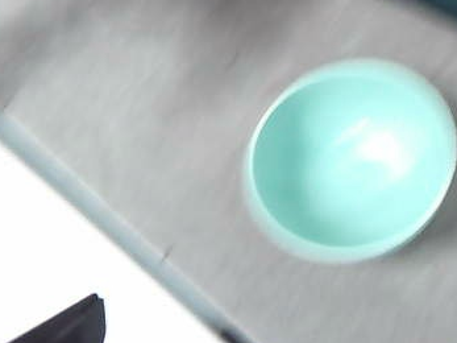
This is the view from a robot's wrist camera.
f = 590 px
Query: For someone facing the lens head-on, which arm, right or left, would have to reach across their body to touch the teal bowl near (353, 158)?
Result: right
Query: To push the teal bowl near (353, 158) off the nearer of the photo's left and right edges, which side of it do I poke, right or left?
Result: left
